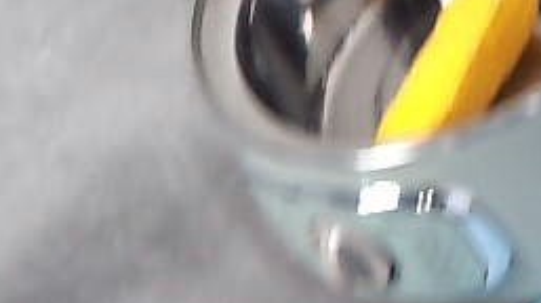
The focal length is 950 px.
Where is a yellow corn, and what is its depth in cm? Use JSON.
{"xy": [468, 53], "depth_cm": 43.7}
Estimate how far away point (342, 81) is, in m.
0.497
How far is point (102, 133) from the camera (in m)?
0.655
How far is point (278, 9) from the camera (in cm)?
47.6
